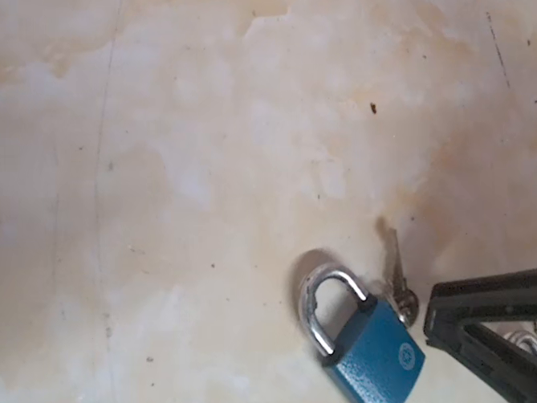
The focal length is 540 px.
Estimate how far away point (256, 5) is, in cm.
22.1
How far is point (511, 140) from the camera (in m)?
0.311
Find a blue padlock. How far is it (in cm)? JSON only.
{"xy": [373, 364], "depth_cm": 21.3}
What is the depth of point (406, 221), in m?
0.253
